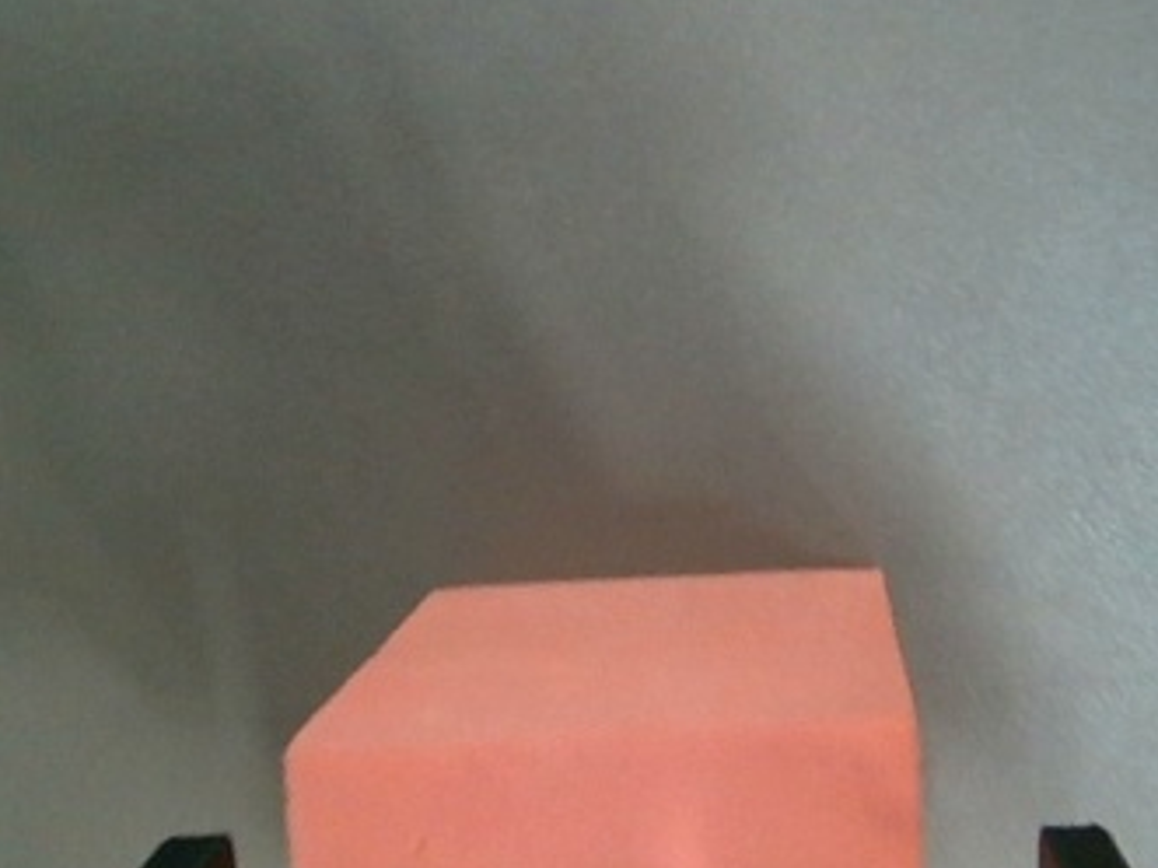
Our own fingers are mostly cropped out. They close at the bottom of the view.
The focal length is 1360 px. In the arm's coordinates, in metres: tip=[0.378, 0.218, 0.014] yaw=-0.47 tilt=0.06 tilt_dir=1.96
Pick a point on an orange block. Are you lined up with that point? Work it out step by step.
Orange block: pixel (610, 859)
Spot straight below the gripper: (643, 848)
Gap right in the image ~ 0.001 m
Gap up in the image ~ 0.015 m
Image right, in the arm's axes = (cos(yaw), sin(yaw)) = (cos(-0.47), sin(-0.47)) = (0.892, -0.453)
Image up, in the arm's axes = (-sin(yaw), cos(yaw)) = (0.453, 0.892)
Move = gap right * image right + gap up * image up = 0.001 * (0.892, -0.453) + 0.015 * (0.453, 0.892) = (0.008, 0.013) m
Goal = tip + move = (0.378, 0.218) + (0.008, 0.013) = (0.386, 0.231) m
Length of the move = sqrt(0.008**2 + 0.013**2) = 0.015 m
Lined up (within 0.02 m)? 0.015 < 0.02, so yes
